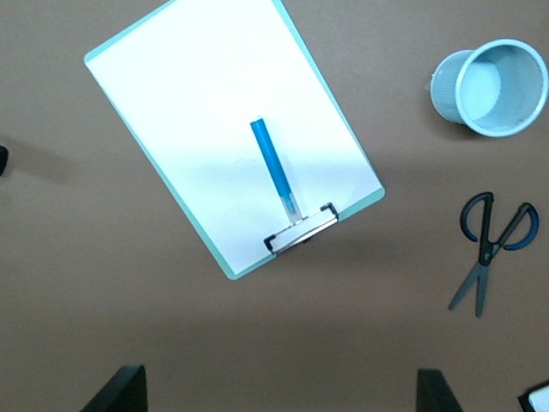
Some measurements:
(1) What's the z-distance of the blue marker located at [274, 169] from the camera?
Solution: Approximately 0.536 metres.
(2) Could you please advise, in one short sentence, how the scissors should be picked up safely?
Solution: Grip them gently around the closed handles and keep the blades pointing away from people.
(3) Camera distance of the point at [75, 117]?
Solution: Approximately 0.550 metres.
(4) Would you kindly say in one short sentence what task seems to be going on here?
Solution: The gripper seems to be tidying or sorting stationery on a flat surface, though the exact goal isn't clear.
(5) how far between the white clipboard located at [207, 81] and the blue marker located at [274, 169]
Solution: Approximately 0.124 metres.
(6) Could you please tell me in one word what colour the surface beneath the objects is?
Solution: Brown
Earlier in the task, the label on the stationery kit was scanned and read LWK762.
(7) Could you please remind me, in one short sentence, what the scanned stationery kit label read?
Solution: The stationery kit label read LWK762.
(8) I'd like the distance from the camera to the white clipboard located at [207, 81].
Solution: Approximately 0.529 metres.
